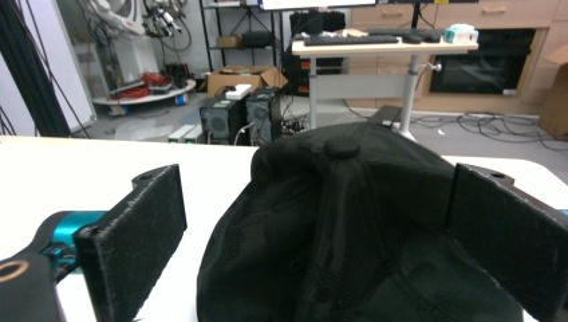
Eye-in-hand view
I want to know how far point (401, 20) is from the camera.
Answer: 2.114 m
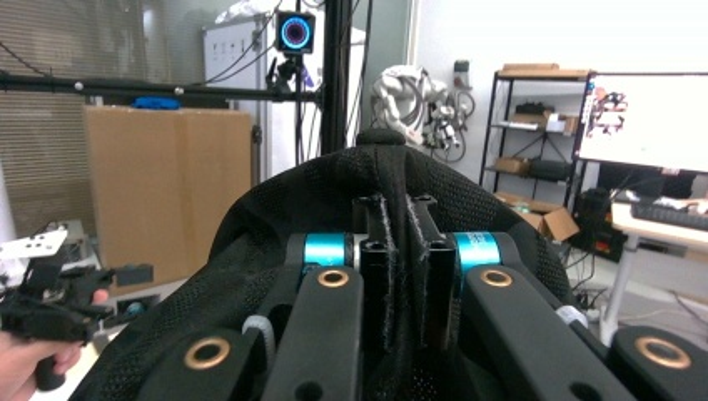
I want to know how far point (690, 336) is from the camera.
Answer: 1.693 m
